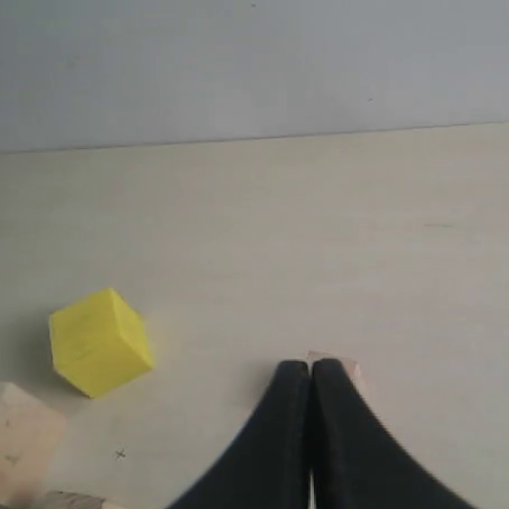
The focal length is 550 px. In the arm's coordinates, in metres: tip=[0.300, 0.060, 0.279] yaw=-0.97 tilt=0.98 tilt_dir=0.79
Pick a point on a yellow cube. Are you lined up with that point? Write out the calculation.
Yellow cube: at (99, 341)
Spot straight below the gripper: below the image
Error right in the image ~ -0.235 m
Error up in the image ~ 0.151 m
Image right, in the arm's axes = (cos(yaw), sin(yaw)) = (cos(-0.97), sin(-0.97)) = (0.565, -0.825)
Image up, in the arm's axes = (-sin(yaw), cos(yaw)) = (0.825, 0.565)
Move = error right * image right + error up * image up = -0.235 * (0.565, -0.825) + 0.151 * (0.825, 0.565) = (-0.008, 0.279) m
Target = tip + move = (0.300, 0.060) + (-0.008, 0.279) = (0.292, 0.339) m
Length of the move = sqrt((-0.008)**2 + 0.279**2) = 0.279 m
Lined up (within 0.02 m)? 0.279 >= 0.02, so no
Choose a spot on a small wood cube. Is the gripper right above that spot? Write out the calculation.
Small wood cube: at (5, 436)
Spot straight below the gripper: below the image
Error right in the image ~ -0.294 m
Error up in the image ~ 0.079 m
Image right, in the arm's axes = (cos(yaw), sin(yaw)) = (cos(-0.97), sin(-0.97)) = (0.565, -0.825)
Image up, in the arm's axes = (-sin(yaw), cos(yaw)) = (0.825, 0.565)
Move = error right * image right + error up * image up = -0.294 * (0.565, -0.825) + 0.079 * (0.825, 0.565) = (-0.101, 0.287) m
Target = tip + move = (0.300, 0.060) + (-0.101, 0.287) = (0.199, 0.347) m
Length of the move = sqrt((-0.101)**2 + 0.287**2) = 0.304 m
Lined up (within 0.02 m)? 0.304 >= 0.02, so no
